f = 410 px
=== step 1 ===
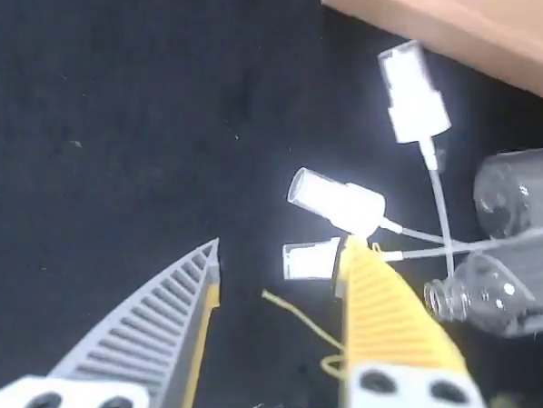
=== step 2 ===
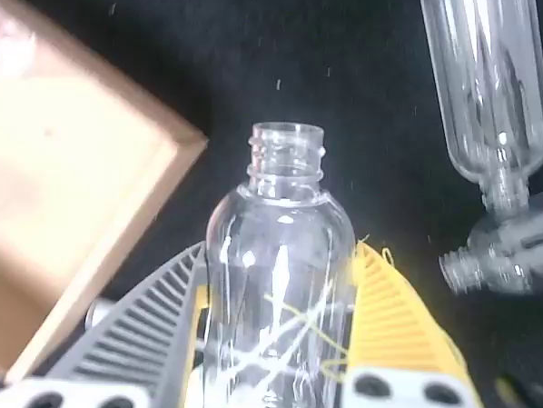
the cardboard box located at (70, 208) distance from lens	12.0 inches
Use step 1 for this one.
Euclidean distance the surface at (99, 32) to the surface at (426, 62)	7.4 inches
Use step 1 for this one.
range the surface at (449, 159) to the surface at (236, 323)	6.2 inches
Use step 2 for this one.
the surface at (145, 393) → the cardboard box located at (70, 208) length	10.4 inches
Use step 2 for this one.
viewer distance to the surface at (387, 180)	9.8 inches
